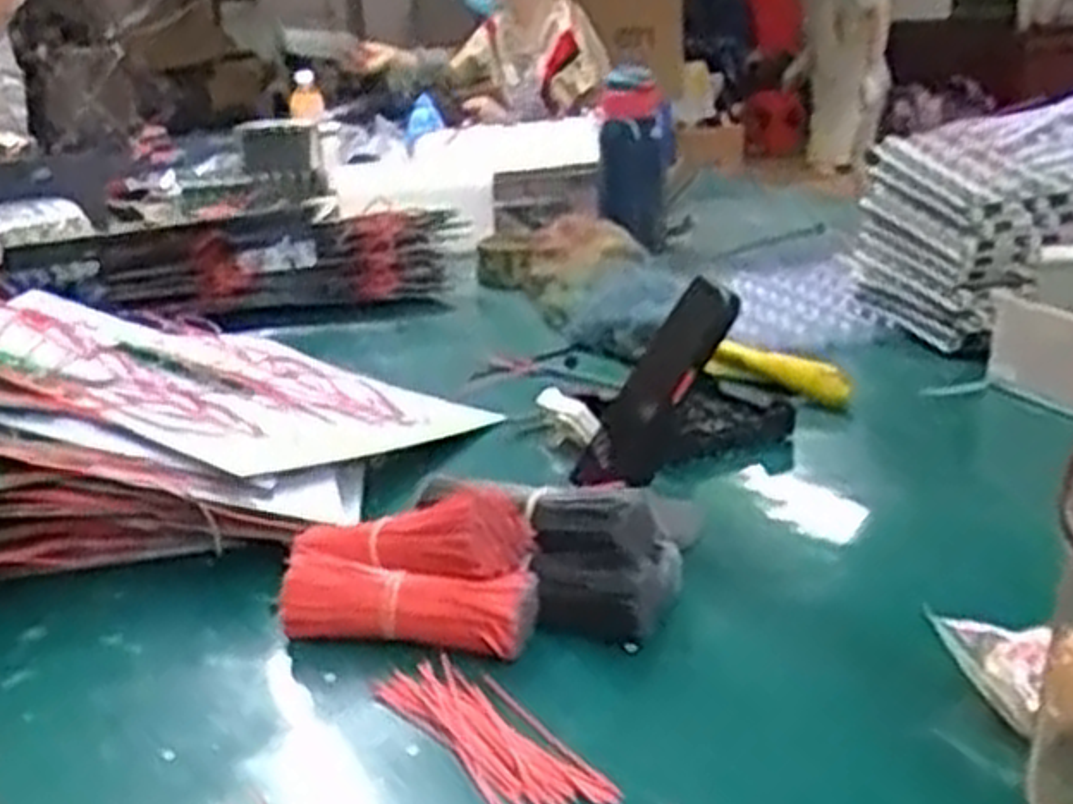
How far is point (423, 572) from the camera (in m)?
0.614
